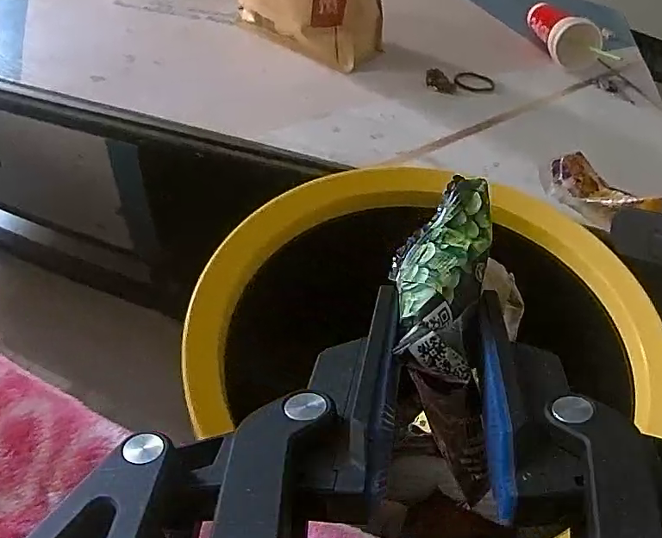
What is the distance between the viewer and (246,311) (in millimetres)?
302

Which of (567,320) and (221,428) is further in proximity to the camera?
(567,320)

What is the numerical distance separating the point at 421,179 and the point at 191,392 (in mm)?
207

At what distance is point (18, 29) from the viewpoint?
0.621 meters

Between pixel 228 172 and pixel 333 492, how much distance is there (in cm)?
47.8

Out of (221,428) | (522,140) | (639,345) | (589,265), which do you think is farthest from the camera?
(522,140)

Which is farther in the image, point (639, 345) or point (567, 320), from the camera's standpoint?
point (567, 320)

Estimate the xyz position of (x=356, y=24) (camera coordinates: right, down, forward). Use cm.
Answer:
(2.2, -27.9, 56.4)

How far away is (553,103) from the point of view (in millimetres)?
590

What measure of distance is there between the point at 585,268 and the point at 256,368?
218mm

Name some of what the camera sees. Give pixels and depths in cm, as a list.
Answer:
- green snack wrapper (446,253): 11.6 cm
- yellow-rimmed bin (649,325): 27.6 cm

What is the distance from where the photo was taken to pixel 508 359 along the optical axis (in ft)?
0.299

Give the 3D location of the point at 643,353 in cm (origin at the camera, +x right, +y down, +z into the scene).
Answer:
(17.8, 5.6, 27.0)

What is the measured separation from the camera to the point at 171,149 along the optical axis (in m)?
0.523

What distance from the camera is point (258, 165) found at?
0.501 meters

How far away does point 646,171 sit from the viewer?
1.697 ft

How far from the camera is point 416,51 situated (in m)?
0.638

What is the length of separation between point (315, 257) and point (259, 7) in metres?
0.403
